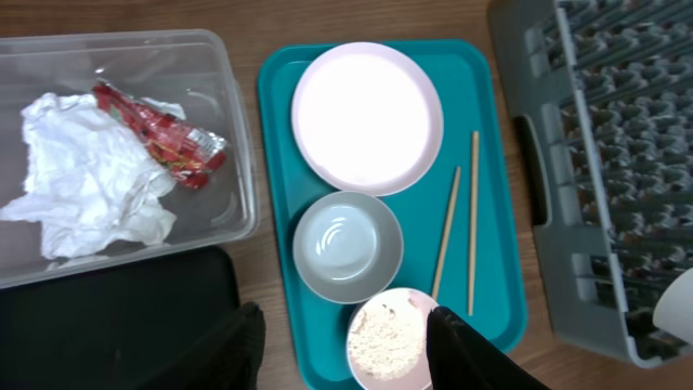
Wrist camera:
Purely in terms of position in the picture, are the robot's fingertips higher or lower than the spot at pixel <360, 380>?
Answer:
higher
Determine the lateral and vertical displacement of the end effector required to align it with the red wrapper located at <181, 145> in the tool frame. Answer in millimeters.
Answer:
left: 174, down: 41
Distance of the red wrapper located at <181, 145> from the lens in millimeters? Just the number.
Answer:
365
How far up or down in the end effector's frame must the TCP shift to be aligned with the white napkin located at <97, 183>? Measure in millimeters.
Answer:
down: 68
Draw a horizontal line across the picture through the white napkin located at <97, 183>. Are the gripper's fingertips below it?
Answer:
yes
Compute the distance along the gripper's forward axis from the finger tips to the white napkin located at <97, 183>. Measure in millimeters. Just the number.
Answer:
244
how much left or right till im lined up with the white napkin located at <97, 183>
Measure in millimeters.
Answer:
left: 248
